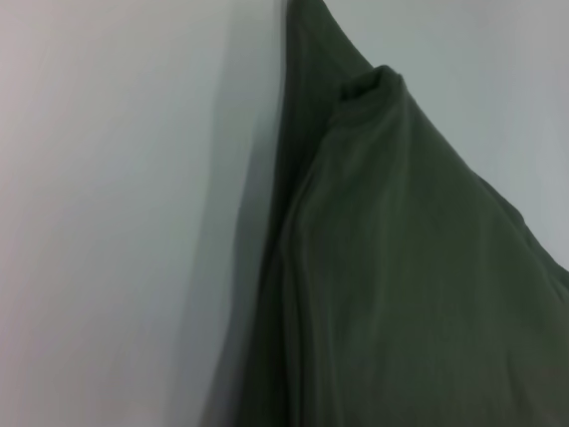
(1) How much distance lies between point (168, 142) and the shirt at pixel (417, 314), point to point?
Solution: 5.4 in
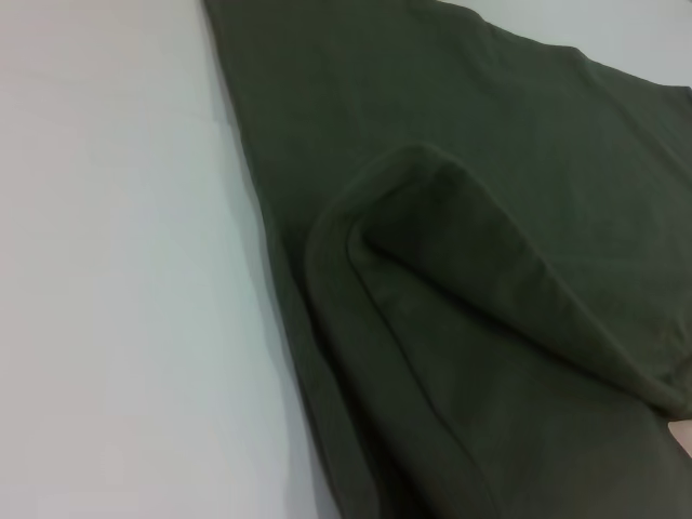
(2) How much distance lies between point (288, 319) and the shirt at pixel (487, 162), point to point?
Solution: 7.8 in
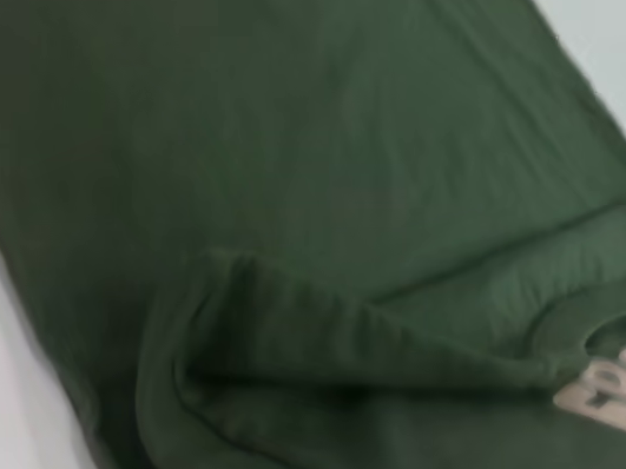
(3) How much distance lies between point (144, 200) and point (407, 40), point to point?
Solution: 10.1 in
